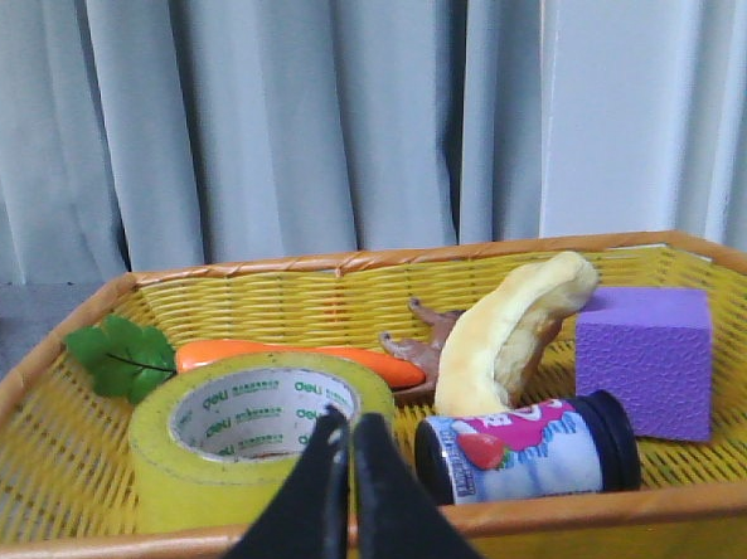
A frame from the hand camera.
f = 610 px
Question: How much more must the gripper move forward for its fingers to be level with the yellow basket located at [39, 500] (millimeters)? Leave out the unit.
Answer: 110

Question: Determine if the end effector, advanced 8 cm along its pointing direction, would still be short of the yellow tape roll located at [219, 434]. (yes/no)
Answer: Yes.

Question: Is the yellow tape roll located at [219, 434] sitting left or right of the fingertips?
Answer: left

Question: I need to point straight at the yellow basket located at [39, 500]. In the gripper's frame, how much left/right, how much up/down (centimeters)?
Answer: left: 12.4, down: 9.8

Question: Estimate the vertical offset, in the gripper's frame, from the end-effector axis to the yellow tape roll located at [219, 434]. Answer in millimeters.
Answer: down: 100

